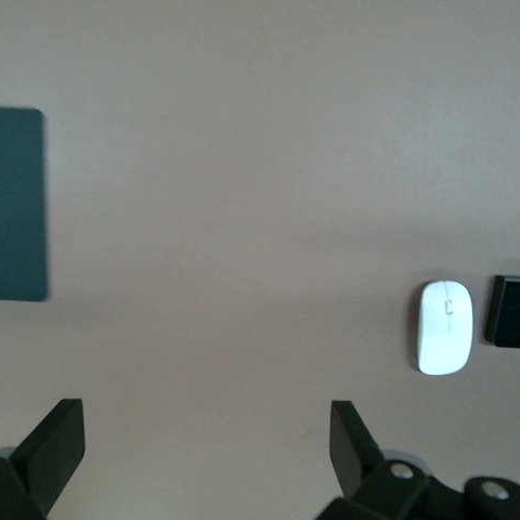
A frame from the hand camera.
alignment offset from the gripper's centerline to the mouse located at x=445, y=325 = 9.7 in right, 1.3 in down.
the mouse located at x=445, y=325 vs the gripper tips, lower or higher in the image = Higher.
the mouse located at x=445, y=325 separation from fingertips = 15.4 in.
